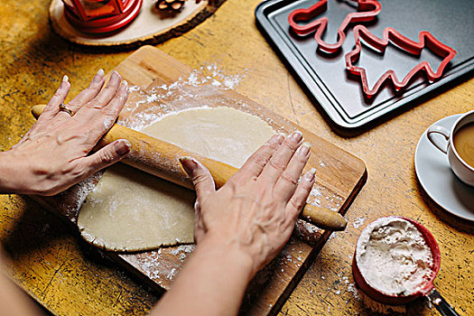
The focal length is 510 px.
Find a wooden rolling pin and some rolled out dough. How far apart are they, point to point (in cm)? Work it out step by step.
Wooden rolling pin: at (172, 170), depth ~ 59.3 cm
Rolled out dough: at (162, 200), depth ~ 61.1 cm
Gap across the image ~ 4.0 cm
Depth gap = 61.1 - 59.3 = 1.8 cm
Straight-line distance = sqrt(gap across the image**2 + depth gap**2) = sqrt(4.0**2 + 1.8**2) = 4.4 cm
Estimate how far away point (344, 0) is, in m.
0.798
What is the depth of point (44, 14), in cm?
84.9
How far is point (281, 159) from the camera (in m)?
0.559
